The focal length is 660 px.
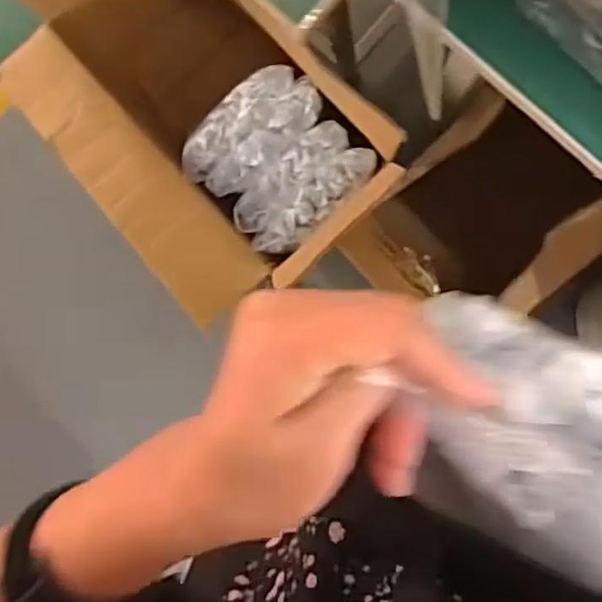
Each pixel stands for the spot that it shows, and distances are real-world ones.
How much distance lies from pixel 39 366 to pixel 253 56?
3.058 ft

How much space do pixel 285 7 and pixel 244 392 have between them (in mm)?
287

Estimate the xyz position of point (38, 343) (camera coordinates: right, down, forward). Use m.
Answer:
(-0.633, 0.095, 1.608)

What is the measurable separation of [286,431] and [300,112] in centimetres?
82.5

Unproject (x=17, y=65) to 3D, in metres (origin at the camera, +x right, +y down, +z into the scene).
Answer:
(-0.440, -0.365, 0.961)

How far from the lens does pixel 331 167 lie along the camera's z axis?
3.192ft

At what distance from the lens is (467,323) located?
0.27 metres

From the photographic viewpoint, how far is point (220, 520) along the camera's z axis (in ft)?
0.81

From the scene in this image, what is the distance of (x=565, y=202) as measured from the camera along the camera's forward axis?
3.108 feet

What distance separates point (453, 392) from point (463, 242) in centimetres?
88.0

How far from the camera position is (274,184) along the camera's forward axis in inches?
39.47

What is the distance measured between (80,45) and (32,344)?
815 mm

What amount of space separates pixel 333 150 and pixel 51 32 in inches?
18.72

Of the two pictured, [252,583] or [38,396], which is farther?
[38,396]

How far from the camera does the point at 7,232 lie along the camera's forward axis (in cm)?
143.5

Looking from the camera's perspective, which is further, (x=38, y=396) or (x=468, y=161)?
(x=38, y=396)

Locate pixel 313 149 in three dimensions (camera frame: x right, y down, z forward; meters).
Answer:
(0.019, -0.234, 0.987)

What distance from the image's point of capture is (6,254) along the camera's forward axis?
145.7 cm

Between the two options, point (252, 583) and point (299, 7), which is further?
point (252, 583)

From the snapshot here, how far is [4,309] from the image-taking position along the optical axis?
1.53 metres

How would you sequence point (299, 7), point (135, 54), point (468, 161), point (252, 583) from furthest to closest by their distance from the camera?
point (135, 54) > point (468, 161) > point (252, 583) > point (299, 7)

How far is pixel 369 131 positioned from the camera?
3.020ft

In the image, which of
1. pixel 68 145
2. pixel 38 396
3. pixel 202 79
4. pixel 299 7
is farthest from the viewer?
pixel 38 396
